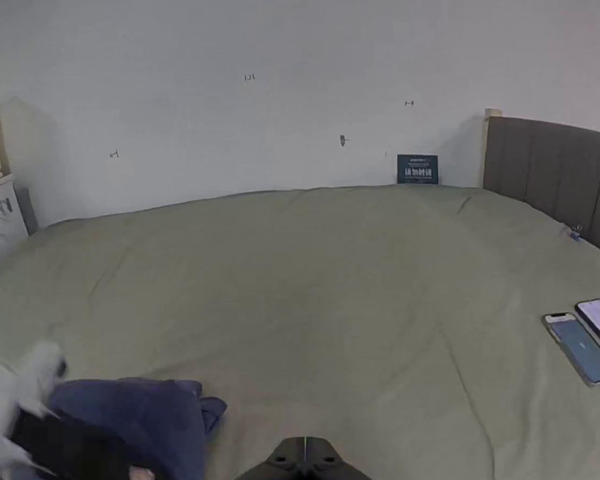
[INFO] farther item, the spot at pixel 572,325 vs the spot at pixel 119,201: spot at pixel 119,201
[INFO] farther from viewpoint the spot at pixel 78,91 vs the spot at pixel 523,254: spot at pixel 78,91
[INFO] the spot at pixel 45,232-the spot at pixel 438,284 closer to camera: spot at pixel 438,284
